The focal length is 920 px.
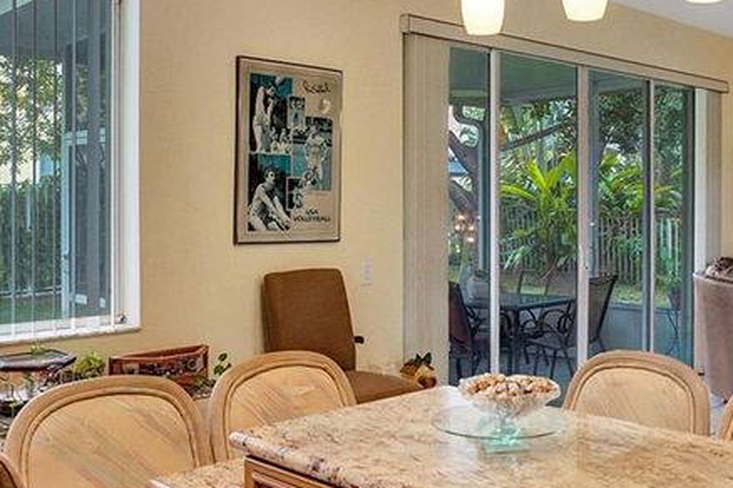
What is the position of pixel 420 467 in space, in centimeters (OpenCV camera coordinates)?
(11, 41, 172)

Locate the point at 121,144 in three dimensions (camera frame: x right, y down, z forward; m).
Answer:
(-0.94, -0.39, 3.64)

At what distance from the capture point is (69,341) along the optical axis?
3.48 m

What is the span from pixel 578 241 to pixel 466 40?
161 centimetres

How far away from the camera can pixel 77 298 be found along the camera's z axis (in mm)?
3606

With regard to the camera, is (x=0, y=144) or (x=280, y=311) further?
(x=280, y=311)

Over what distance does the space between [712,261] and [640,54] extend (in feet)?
5.73

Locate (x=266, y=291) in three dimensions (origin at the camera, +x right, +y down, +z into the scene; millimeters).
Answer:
(-413, 196, 3984)

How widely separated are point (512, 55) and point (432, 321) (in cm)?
165

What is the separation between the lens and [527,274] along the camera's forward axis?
5416mm

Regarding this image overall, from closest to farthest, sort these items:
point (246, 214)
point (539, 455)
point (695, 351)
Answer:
point (539, 455) < point (246, 214) < point (695, 351)

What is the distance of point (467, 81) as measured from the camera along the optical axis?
500 cm

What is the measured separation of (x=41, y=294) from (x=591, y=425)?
7.34 feet

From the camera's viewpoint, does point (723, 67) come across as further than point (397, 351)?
Yes

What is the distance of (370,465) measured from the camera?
1.73 m

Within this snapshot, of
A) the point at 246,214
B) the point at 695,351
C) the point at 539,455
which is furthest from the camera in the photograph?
the point at 695,351

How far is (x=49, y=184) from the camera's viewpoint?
3487 millimetres

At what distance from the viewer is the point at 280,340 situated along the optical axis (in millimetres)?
3945

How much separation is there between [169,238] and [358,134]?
3.53 feet

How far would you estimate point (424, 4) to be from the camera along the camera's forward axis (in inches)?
181

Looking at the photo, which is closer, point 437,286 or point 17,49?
point 17,49

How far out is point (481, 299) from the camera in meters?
5.17

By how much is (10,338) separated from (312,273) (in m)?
1.27
